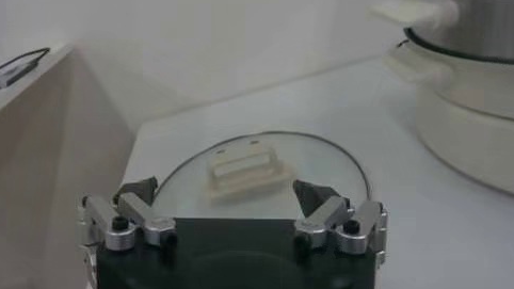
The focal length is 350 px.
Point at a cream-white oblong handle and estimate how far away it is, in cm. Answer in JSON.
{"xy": [422, 13], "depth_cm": 31.6}
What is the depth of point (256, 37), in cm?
68.8
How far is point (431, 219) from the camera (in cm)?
35.0
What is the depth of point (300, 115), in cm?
59.1
